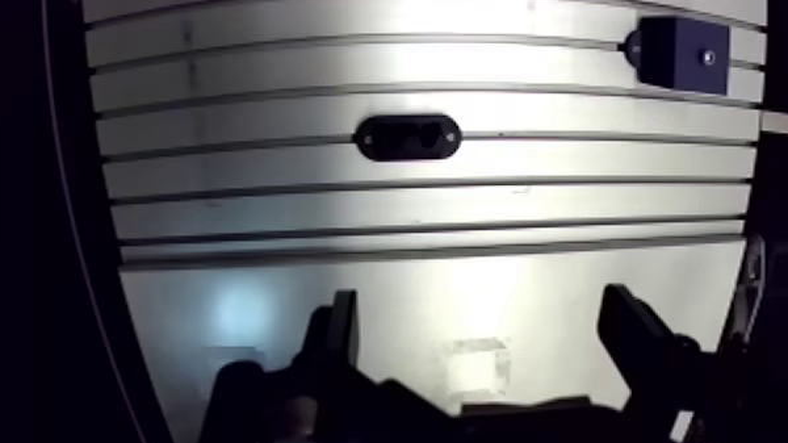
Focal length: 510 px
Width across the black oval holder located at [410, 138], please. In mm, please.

45 millimetres.

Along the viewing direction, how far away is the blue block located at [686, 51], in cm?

40.7 centimetres.

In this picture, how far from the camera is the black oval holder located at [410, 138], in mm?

479 millimetres.

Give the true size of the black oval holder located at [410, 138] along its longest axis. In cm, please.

10.8 centimetres.

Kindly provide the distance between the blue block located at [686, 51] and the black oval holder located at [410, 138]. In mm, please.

293 millimetres.

